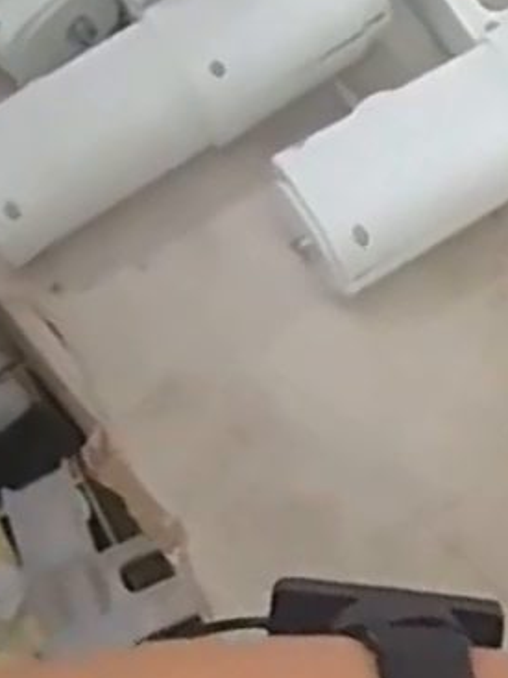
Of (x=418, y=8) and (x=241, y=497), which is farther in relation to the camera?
(x=418, y=8)

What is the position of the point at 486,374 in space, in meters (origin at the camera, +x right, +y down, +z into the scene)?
(0.096, 0.015, 0.509)

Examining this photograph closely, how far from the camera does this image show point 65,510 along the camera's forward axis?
124.2 centimetres

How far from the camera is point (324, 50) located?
0.563 m

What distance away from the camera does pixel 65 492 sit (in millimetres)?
1240

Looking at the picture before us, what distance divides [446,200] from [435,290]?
0.046 m

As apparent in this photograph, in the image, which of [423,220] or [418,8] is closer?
[423,220]

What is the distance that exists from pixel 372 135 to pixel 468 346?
0.319 ft

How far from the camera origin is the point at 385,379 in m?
0.515

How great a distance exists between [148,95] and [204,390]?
13.1 centimetres

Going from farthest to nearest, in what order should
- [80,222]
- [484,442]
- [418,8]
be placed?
[418,8]
[80,222]
[484,442]

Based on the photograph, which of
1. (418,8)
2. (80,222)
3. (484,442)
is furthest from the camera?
(418,8)

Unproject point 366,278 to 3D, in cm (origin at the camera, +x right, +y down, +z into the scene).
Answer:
(4.7, -2.5, 51.2)

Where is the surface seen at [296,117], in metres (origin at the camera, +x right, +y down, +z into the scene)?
(0.020, -0.105, 0.582)

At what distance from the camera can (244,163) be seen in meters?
0.574

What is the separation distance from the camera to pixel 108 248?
56.3 cm

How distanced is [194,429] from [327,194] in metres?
0.110

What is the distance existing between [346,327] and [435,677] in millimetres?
224

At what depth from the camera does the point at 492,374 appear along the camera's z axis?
508mm

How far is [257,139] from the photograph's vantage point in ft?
1.889

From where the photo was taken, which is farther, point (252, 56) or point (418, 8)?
point (418, 8)

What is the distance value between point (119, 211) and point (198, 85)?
0.225 ft

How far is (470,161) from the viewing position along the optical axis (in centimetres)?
49.8
